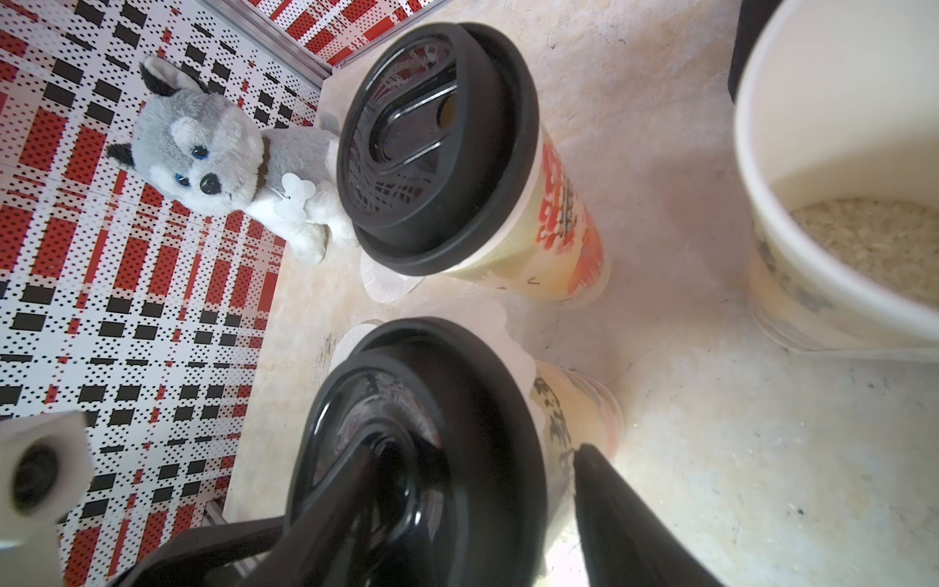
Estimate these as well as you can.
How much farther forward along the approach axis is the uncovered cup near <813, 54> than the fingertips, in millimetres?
16
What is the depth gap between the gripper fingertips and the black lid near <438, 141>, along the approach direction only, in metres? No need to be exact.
0.04
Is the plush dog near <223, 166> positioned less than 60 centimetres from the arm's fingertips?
yes
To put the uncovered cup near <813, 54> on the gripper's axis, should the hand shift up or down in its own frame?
up
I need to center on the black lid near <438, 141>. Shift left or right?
left
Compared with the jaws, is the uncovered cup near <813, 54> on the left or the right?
right
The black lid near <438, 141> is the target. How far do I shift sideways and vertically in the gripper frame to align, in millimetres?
11 left, then 81 up
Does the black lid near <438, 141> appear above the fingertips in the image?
yes
